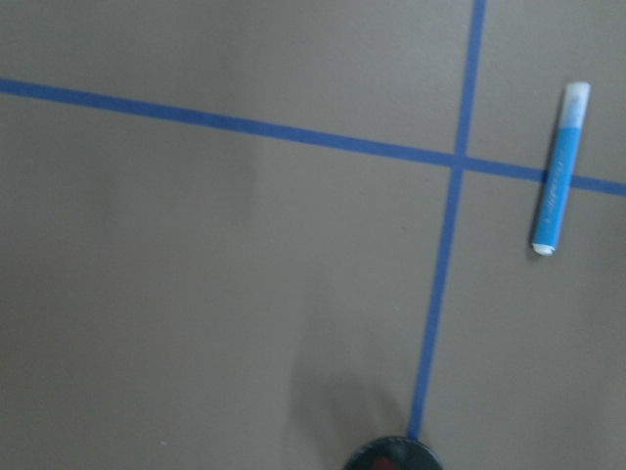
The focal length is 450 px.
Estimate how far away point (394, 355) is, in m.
0.34
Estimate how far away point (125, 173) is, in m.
0.32
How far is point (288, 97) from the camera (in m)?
0.33
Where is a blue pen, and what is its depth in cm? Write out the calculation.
Location: (577, 92)
Edges: (542, 255), (580, 83)
Span in the image = √((580 − 542)² + (255 − 83)²) = 176 px
Actual span ≈ 13.4 cm
Depth = focal length × actual span ÷ span in the image = 450 × 13.4 ÷ 176 = 34.3 cm
